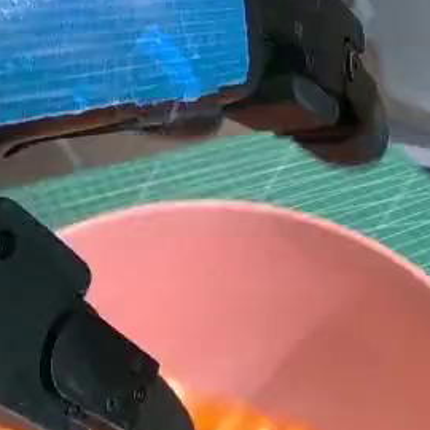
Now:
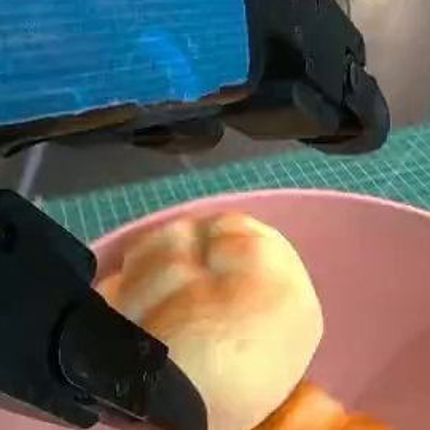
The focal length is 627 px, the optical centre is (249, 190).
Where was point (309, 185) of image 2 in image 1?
[199, 182]
